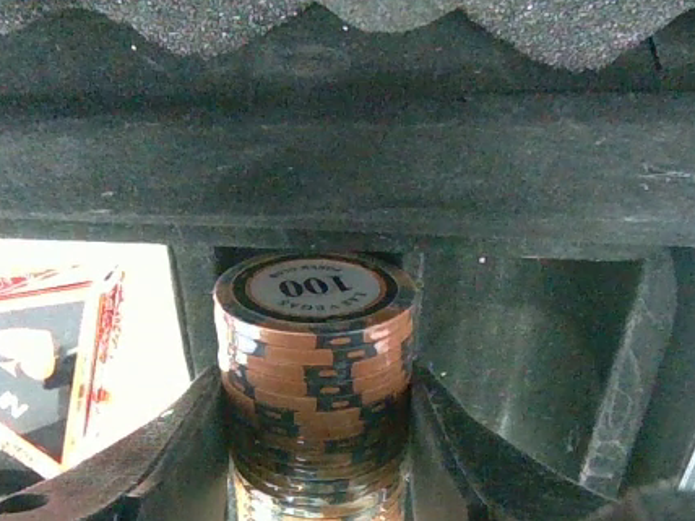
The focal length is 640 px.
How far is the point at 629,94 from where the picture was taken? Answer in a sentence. In this image, the depth of the point at 629,94 is roughly 8.6 cm.
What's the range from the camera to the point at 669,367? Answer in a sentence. Looking through the camera, the point at 669,367 is about 12.9 cm away.
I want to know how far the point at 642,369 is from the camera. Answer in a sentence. The point at 642,369 is at a depth of 13.2 cm.
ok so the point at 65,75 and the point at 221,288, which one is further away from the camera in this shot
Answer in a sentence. In this photo, of the point at 65,75 and the point at 221,288, the more distant one is the point at 221,288.
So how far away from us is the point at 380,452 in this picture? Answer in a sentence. The z-distance from the camera to the point at 380,452 is 9.1 cm.
